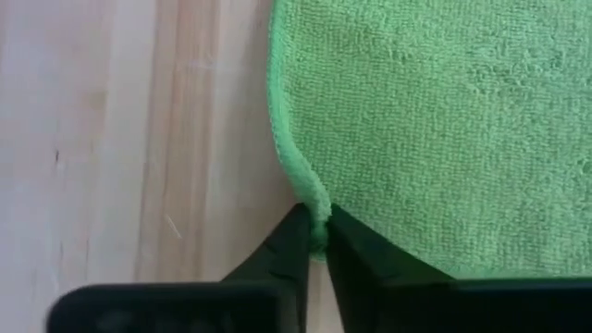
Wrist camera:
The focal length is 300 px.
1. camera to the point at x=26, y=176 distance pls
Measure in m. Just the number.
0.103
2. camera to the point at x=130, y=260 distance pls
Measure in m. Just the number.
0.100
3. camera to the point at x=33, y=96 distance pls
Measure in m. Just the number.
0.104
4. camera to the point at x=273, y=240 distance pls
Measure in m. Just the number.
0.075
